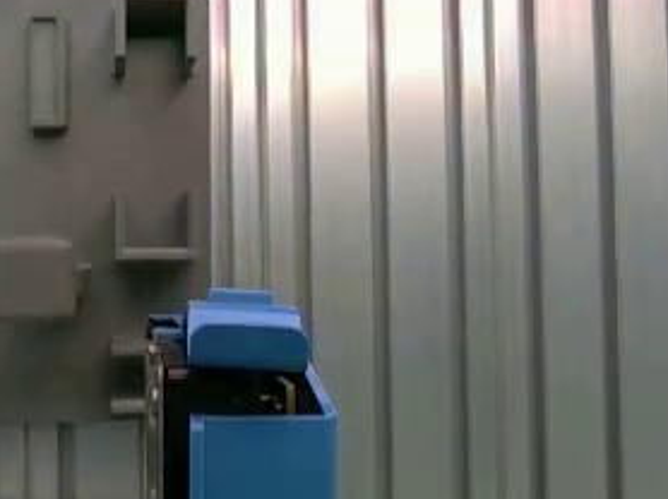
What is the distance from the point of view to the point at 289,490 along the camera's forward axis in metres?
0.129

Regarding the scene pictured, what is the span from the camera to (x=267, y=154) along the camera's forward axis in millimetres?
481

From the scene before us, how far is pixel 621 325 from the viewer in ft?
1.689

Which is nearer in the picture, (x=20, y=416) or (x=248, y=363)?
(x=248, y=363)

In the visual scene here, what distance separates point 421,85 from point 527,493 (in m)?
0.213

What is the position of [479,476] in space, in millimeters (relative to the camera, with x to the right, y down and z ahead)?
(71, 114, 496)

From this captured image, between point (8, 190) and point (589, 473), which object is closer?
point (8, 190)

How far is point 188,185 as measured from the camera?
46.4cm

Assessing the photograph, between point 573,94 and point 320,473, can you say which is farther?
point 573,94

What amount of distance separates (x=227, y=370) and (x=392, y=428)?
14.19 inches

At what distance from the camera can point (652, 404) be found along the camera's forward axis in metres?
0.516

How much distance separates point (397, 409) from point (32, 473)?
0.184 meters

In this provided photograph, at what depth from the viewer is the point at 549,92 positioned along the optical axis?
0.513 meters

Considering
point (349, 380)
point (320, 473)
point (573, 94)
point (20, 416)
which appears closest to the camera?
point (320, 473)

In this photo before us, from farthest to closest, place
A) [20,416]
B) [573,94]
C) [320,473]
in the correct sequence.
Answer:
[573,94] → [20,416] → [320,473]

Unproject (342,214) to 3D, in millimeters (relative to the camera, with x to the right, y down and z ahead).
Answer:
(3, -18, 487)

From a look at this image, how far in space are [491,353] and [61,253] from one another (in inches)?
10.03

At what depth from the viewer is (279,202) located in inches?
18.91

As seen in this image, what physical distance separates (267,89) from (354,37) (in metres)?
0.053

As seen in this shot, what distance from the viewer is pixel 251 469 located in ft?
0.418

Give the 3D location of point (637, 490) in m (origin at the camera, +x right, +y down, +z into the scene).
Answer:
(0.152, 0.123, 0.513)

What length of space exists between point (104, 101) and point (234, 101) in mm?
66

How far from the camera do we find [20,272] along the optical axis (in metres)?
0.314
